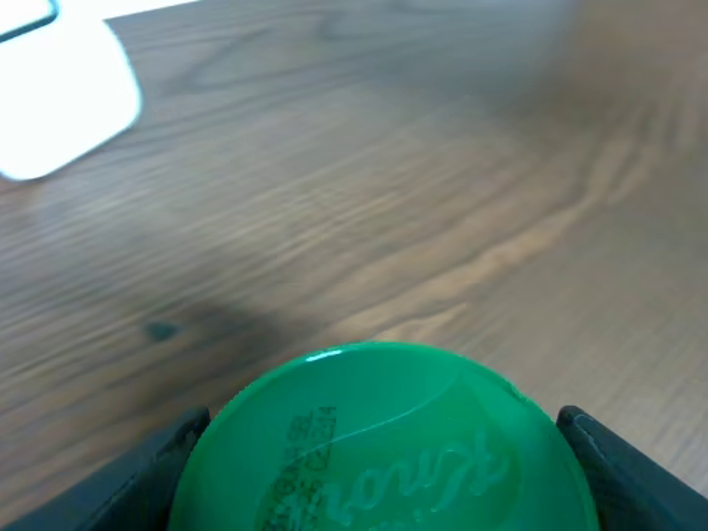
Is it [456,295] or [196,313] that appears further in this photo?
[456,295]

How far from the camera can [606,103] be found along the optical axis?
394mm

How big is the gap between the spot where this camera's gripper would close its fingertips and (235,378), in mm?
139

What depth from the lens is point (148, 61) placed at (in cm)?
35.3

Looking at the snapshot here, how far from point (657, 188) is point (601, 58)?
174 mm

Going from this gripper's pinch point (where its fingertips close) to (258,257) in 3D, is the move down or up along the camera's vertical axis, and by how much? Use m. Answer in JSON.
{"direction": "up", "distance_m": 0.038}

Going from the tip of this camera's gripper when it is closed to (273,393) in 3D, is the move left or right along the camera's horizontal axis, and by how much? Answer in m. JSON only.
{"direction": "left", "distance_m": 0.018}

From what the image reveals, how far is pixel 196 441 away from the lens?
0.087 meters

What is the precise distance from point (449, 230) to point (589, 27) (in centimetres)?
34.2

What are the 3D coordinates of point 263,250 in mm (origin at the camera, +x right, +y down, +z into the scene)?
(-49, -8, 265)

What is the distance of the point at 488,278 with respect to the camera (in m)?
0.271

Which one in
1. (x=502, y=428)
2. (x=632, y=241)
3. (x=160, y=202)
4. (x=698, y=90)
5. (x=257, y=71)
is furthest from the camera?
(x=698, y=90)

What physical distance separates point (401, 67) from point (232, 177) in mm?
183

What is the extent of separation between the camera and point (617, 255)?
292 millimetres

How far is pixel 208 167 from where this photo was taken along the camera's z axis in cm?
29.8

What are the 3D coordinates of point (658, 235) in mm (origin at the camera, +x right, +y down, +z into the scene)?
(202, -20, 308)

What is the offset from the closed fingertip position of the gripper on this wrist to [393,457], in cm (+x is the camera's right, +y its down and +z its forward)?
(0.3, -0.2, -1.7)

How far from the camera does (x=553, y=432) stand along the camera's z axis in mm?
81

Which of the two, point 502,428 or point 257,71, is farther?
point 257,71

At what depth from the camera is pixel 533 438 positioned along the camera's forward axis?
0.080m

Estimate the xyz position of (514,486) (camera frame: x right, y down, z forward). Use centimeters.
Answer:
(2.6, 3.5, 7.5)

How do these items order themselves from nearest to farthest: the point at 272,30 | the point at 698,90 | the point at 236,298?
1. the point at 236,298
2. the point at 272,30
3. the point at 698,90

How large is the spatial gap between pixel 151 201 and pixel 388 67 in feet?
0.719

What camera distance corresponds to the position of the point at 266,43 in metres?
0.385

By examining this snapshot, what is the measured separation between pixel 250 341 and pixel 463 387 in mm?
163

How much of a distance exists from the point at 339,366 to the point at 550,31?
488 mm

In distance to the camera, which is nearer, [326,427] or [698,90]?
[326,427]
